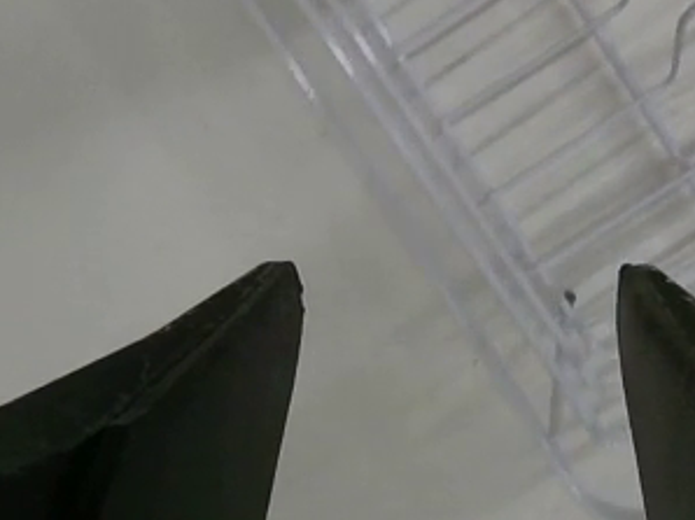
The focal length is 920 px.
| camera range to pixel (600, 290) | 34.3 centimeters |
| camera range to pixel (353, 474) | 37.4 centimeters |
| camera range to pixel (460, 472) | 36.6 centimeters |
